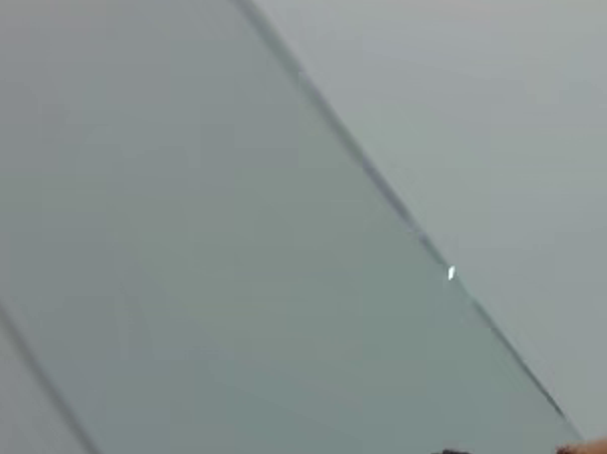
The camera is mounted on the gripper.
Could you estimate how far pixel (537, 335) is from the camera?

90.1cm.

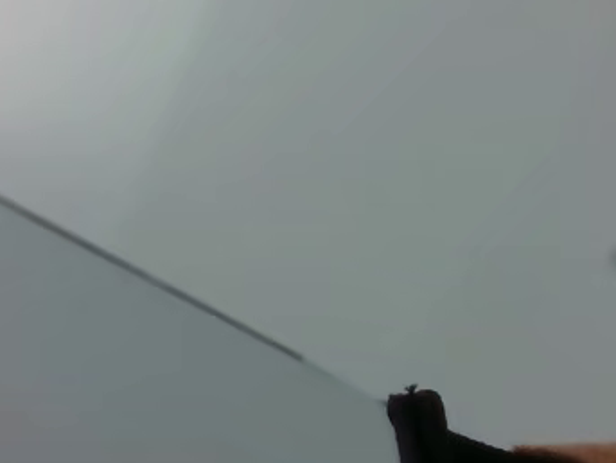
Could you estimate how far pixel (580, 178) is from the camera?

82.7cm.

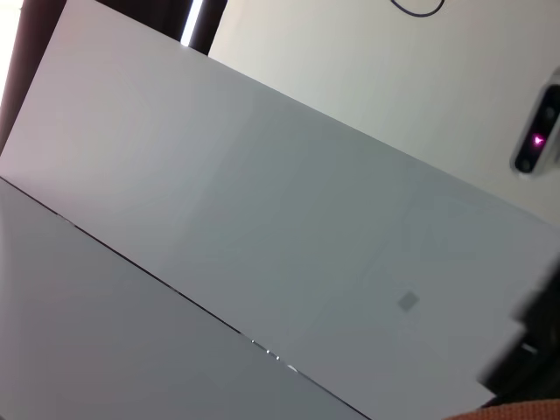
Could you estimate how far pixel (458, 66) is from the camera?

218.9cm.

